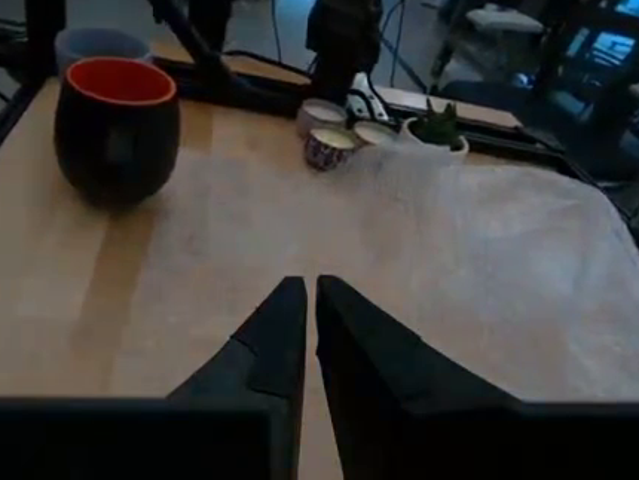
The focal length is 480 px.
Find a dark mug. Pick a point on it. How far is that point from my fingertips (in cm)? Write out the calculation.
Where the fingertips would meet: pixel (310, 297), depth ~ 10.9 cm
Dark mug: pixel (116, 110), depth ~ 37.7 cm
Ahead = object depth - fingertip depth = 37.7 - 10.9 = 26.8 cm
Right of the fingertips ~ -12.6 cm
Down from the fingertips ~ -10.0 cm
Distance = sqrt(ahead**2 + right**2 + down**2) = sqrt(26.8**2 + (-12.6)**2 + (-10.0)**2) = 31.3 cm
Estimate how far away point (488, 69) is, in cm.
230.5
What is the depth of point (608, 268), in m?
0.562
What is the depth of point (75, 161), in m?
0.396
